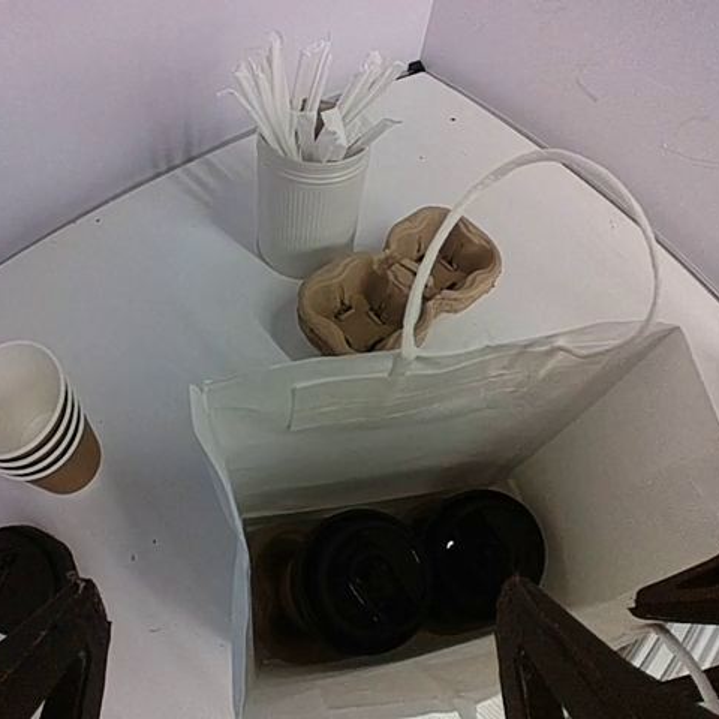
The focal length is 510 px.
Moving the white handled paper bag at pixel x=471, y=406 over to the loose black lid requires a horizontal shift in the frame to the left.
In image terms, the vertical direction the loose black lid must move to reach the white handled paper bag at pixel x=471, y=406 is up.
